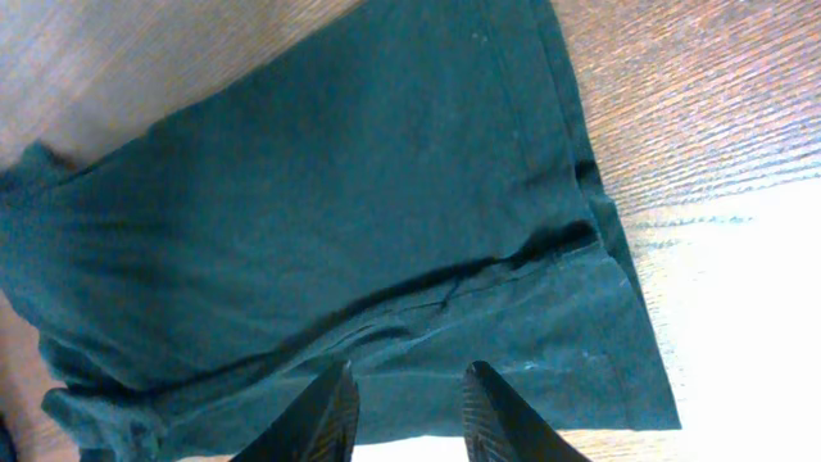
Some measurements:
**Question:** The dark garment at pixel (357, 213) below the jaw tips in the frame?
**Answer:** no

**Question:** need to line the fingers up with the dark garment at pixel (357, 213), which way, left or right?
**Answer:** left

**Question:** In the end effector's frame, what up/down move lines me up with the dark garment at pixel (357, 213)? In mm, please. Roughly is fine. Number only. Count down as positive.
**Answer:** 31

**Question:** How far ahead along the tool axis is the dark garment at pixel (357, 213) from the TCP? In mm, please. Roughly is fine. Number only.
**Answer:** 176

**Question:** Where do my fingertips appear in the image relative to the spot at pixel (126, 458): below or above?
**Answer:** above

